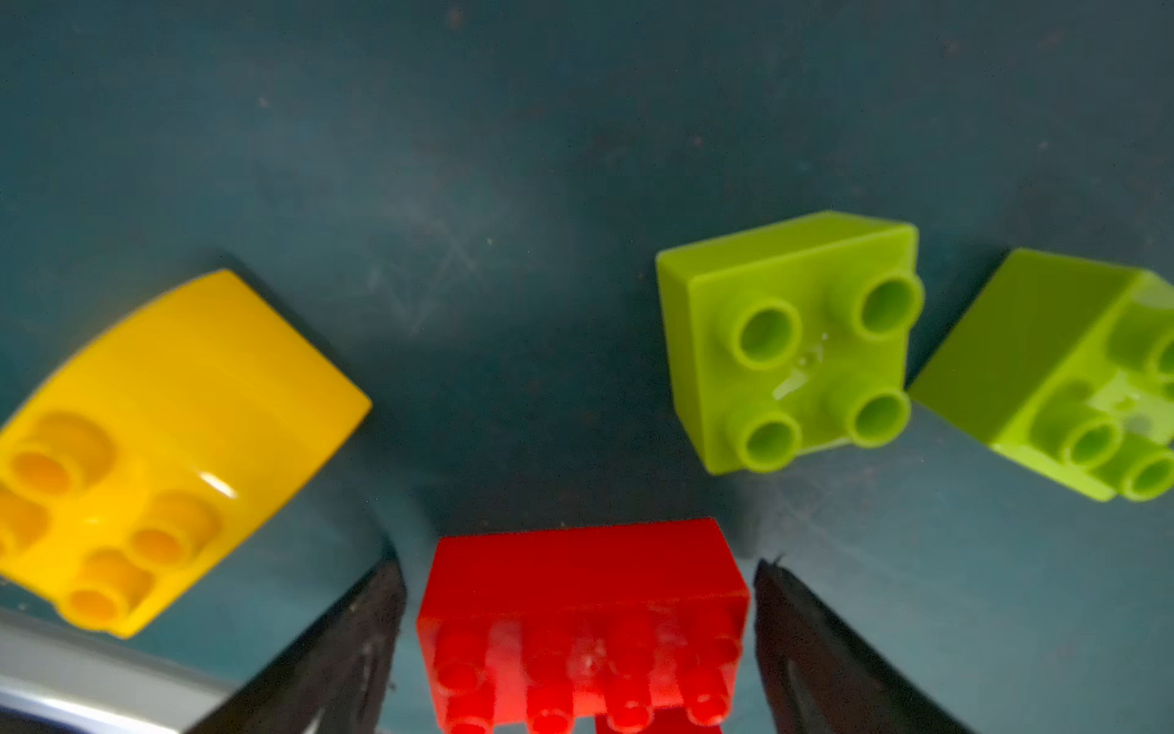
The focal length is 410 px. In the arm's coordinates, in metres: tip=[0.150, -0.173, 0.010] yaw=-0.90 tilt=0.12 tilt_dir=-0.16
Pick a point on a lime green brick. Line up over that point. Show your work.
Lime green brick: at (792, 301)
Spot straight below the gripper: (581, 588)
Error right in the picture: about 0.030 m
Error up in the picture: about 0.067 m
Picture right, in the arm's axes = (cos(yaw), sin(yaw)) = (cos(-0.90), sin(-0.90)) = (0.622, -0.783)
Picture up, in the arm's axes = (-sin(yaw), cos(yaw)) = (0.783, 0.622)
Move = error right * picture right + error up * picture up = 0.030 * (0.622, -0.783) + 0.067 * (0.783, 0.622) = (0.071, 0.018) m
New position = tip + move = (0.150, -0.173) + (0.071, 0.018) = (0.221, -0.155) m
Length of the move = sqrt(0.071^2 + 0.018^2) = 0.073 m
Already lined up (within 0.02 m)? 0.073 >= 0.02, so no
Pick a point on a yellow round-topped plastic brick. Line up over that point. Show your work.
Yellow round-topped plastic brick: at (181, 426)
Spot straight below the gripper: (581, 588)
Error right in the picture: about -0.059 m
Error up in the picture: about 0.052 m
Picture right, in the arm's axes = (cos(yaw), sin(yaw)) = (cos(-0.90), sin(-0.90)) = (0.622, -0.783)
Picture up, in the arm's axes = (-sin(yaw), cos(yaw)) = (0.783, 0.622)
Move = error right * picture right + error up * picture up = -0.059 * (0.622, -0.783) + 0.052 * (0.783, 0.622) = (0.004, 0.079) m
New position = tip + move = (0.150, -0.173) + (0.004, 0.079) = (0.154, -0.094) m
Length of the move = sqrt(0.004^2 + 0.079^2) = 0.079 m
Already lined up (within 0.02 m)? 0.079 >= 0.02, so no
